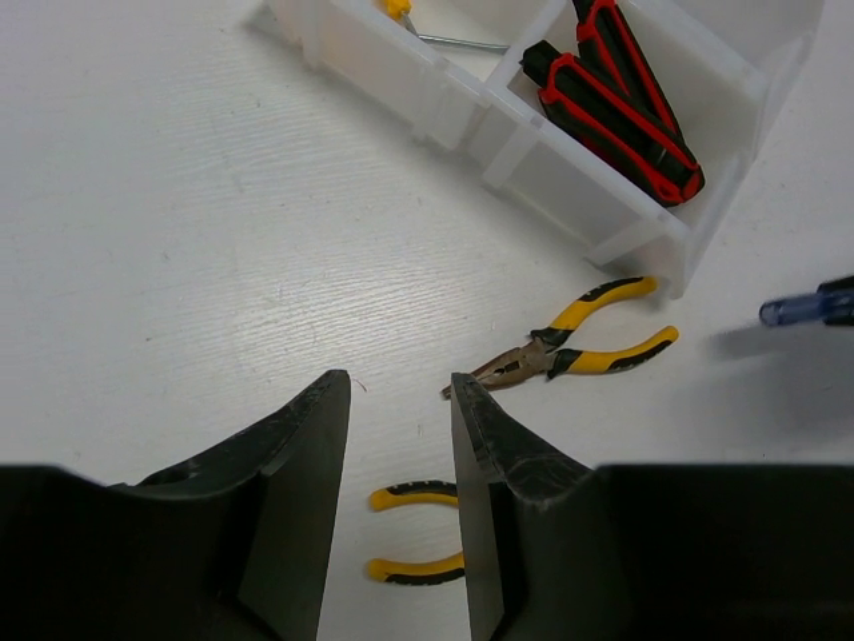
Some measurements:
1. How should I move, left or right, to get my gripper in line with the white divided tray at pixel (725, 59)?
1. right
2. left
1
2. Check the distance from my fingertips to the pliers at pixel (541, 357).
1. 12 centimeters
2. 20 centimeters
2
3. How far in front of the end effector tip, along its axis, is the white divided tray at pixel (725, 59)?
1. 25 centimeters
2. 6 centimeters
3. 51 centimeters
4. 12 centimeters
1
